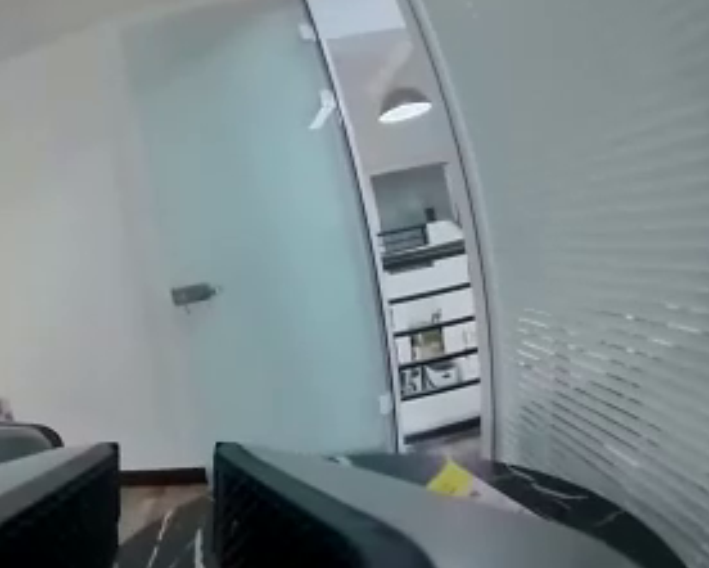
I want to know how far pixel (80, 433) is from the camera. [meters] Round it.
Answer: 1.6 m, roughly.
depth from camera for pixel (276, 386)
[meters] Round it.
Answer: Pixel (276, 386) sits about 1.7 m away.
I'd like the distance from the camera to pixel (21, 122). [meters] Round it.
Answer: 1.3 m from the camera.
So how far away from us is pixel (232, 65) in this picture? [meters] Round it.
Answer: Estimated at 1.6 m.
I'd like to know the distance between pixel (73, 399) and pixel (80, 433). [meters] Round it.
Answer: Estimated: 0.2 m.
